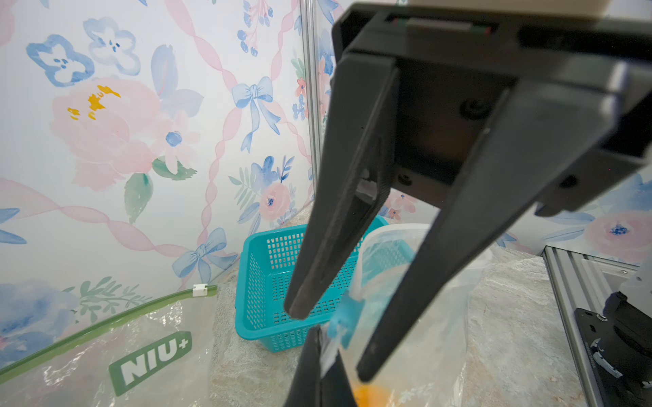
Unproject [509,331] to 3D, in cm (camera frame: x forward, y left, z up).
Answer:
(43.3, -35.9, -22.2)

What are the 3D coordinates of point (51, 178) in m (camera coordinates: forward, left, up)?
(0.335, 0.399, 0.040)

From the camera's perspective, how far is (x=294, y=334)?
1.275 feet

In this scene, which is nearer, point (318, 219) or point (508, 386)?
point (318, 219)

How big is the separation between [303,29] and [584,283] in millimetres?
956

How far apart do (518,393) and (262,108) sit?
769 millimetres

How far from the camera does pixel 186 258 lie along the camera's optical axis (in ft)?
1.77

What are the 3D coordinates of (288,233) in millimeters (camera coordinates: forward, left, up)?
(580, 84, -62)

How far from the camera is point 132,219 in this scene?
0.43 meters

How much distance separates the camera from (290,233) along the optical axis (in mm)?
581

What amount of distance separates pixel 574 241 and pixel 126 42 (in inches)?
41.44

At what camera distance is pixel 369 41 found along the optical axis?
7.8 cm

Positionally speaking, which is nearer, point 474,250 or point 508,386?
point 474,250

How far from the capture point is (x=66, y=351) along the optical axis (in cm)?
18.4

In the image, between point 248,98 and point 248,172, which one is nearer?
point 248,98

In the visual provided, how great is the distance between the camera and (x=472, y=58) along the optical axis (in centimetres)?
6.3

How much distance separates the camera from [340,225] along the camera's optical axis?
0.247 feet

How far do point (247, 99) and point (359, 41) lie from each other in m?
0.59

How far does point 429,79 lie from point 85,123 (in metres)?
0.50

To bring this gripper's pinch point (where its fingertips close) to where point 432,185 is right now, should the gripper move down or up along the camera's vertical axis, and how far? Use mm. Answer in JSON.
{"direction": "up", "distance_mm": 60}

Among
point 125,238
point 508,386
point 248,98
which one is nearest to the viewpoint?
point 508,386

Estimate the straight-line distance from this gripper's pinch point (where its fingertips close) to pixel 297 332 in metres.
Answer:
0.33

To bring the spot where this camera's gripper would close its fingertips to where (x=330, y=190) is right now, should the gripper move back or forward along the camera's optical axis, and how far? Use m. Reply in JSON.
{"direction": "back", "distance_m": 0.022}

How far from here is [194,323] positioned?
0.25 metres

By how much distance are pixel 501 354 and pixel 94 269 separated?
729mm

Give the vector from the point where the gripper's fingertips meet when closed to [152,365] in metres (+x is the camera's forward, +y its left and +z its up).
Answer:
(0.118, 0.159, -0.088)

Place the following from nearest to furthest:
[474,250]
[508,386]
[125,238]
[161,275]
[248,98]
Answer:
1. [474,250]
2. [508,386]
3. [125,238]
4. [161,275]
5. [248,98]
